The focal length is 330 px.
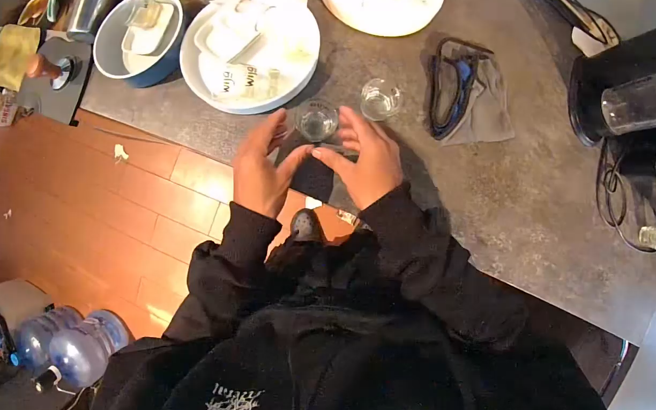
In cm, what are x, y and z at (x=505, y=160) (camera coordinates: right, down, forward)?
(27.5, -7.3, 45.6)

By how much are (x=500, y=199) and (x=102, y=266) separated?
1.47 metres

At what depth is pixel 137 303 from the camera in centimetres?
124.2

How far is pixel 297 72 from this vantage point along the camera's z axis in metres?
0.41

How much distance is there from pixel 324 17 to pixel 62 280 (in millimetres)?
1610

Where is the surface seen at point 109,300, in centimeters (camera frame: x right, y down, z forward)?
(-101.3, 41.8, 123.1)

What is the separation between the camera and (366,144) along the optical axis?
13.39 inches

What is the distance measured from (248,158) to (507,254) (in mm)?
405

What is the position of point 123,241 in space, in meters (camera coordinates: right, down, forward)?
(-0.860, 0.135, 1.189)

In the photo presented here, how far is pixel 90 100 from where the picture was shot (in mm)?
420

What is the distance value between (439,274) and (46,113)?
68.6cm

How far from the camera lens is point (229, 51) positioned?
404 mm

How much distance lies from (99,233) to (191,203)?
17.43 inches

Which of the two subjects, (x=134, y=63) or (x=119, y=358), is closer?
(x=119, y=358)

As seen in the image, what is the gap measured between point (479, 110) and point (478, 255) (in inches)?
8.59

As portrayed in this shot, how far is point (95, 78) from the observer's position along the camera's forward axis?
413mm

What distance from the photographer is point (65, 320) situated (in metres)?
1.08

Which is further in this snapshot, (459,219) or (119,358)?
(459,219)

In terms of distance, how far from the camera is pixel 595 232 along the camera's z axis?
464 millimetres

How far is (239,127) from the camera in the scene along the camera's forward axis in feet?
1.43
